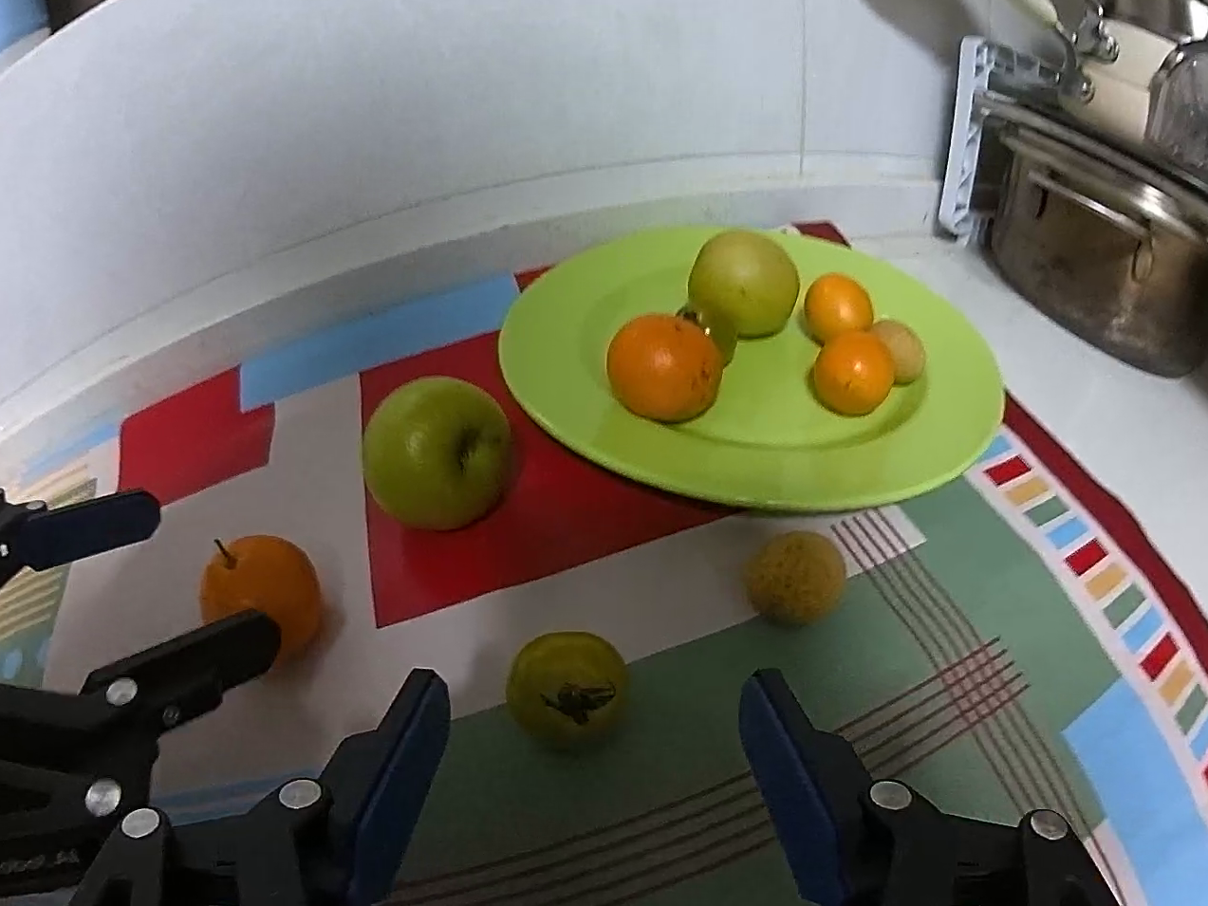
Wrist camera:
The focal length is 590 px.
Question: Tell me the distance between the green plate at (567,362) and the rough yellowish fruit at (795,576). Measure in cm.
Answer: 13.1 cm or so.

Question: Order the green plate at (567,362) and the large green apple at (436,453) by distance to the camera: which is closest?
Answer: The large green apple is the nearer one.

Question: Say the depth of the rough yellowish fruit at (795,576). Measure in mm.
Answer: That's 148 mm.

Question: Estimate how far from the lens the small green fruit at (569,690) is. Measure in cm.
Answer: Its depth is about 12.7 cm.

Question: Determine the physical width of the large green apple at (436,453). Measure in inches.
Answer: Close to 1.9 in.

